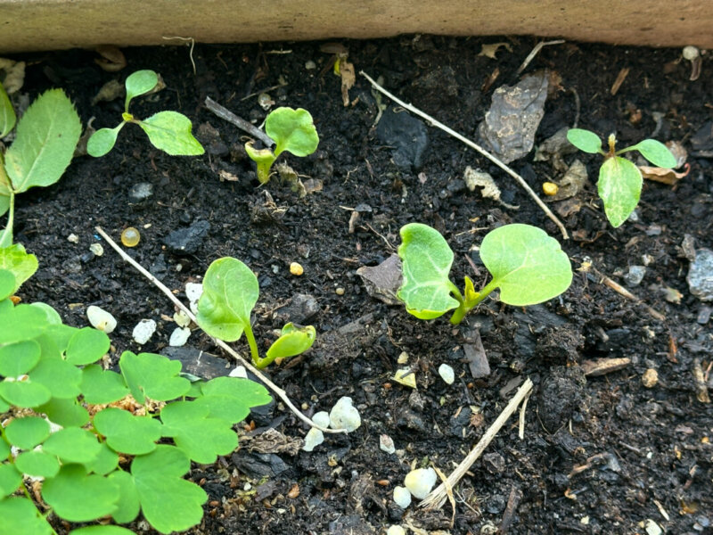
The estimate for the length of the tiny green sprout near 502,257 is 3 cm.
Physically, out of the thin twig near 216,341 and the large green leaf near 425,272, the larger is the thin twig.
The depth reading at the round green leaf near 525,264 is 17 cm.
